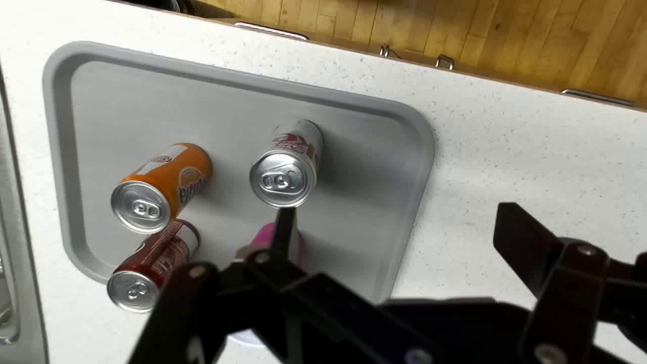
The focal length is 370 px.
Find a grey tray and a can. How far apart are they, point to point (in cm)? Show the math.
Grey tray: at (133, 101), depth ≈ 39.7 cm
Can: at (155, 191), depth ≈ 32.3 cm
Offset in the image plane ≈ 11.0 cm
Depth offset = 39.7 − 32.3 = 7.4 cm
Total distance = √(offset in the image plane² + depth offset²) = √(11.0² + 7.4²) = 13.3 cm
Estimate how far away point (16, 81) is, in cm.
40.0
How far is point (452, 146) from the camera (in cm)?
39.5
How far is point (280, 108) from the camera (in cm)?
39.0
